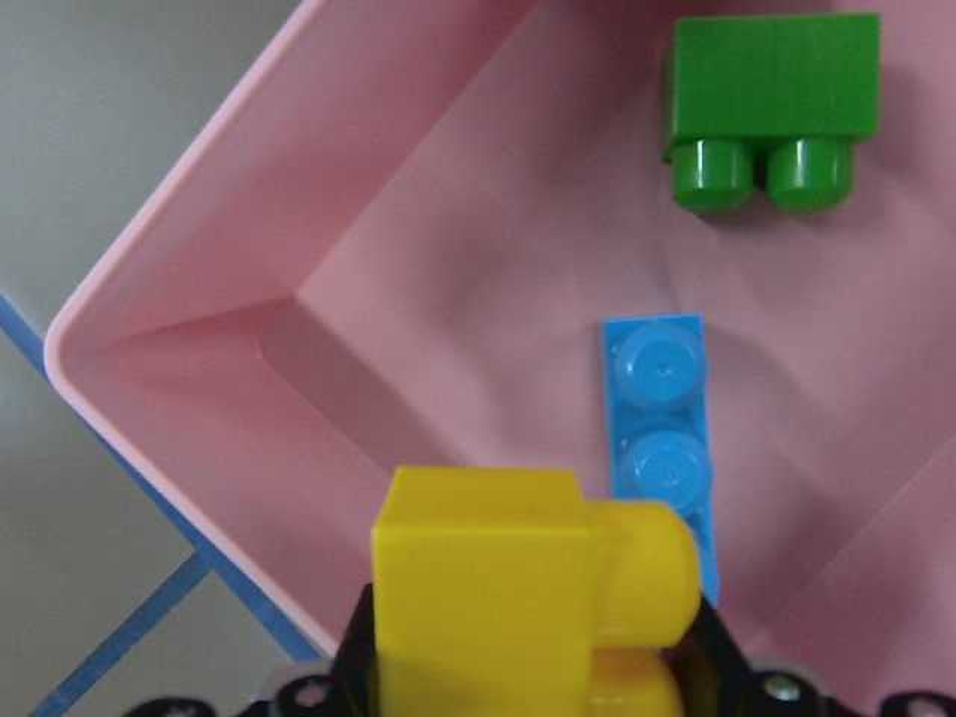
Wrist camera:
The blue block at pixel [655, 359] closer than 5 in to the fingertips?
Options: Yes | No
Yes

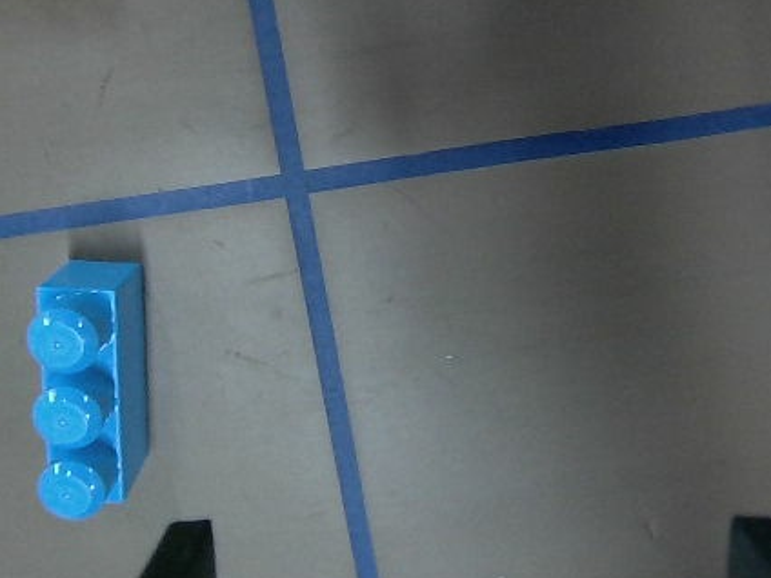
The blue block at pixel [88, 331] closer than 10 in to the fingertips?
Options: No | Yes
Yes

